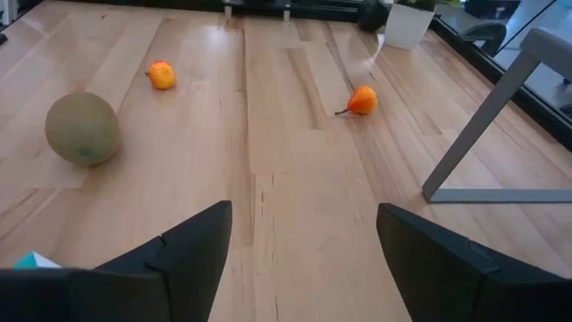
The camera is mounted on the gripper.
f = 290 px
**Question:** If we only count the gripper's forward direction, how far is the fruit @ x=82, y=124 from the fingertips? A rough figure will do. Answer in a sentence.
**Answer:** Ignoring sideways offset, the fruit @ x=82, y=124 is ahead of the fingertips along the gripper's pointing direction by 13 cm.

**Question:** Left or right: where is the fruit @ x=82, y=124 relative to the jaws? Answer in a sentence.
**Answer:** From the hand's current position, the fruit @ x=82, y=124 is to the left.

